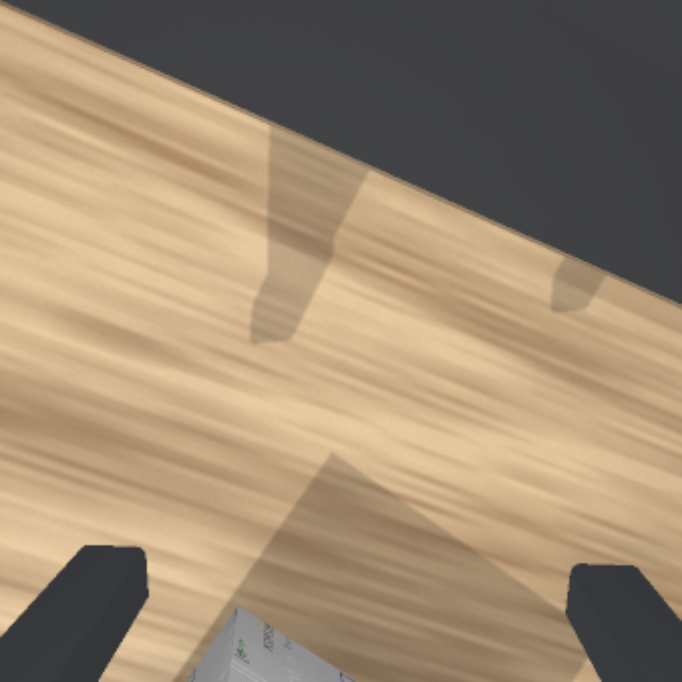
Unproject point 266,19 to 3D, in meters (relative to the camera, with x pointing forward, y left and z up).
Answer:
(0.978, 0.141, 0.622)

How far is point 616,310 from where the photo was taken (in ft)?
0.49

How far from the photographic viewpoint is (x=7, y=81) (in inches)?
5.06

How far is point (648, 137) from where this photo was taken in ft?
3.56

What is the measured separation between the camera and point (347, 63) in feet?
3.28

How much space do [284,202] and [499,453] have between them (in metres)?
0.09

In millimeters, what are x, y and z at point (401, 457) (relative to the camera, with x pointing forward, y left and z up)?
(141, -17, -33)

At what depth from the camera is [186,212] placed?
0.13 meters

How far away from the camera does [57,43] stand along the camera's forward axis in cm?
13.0

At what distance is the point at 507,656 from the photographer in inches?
5.69

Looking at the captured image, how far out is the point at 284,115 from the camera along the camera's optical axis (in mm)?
981

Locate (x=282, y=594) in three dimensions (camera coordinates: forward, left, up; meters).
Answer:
(0.136, 0.015, -0.068)

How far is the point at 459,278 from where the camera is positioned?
144mm
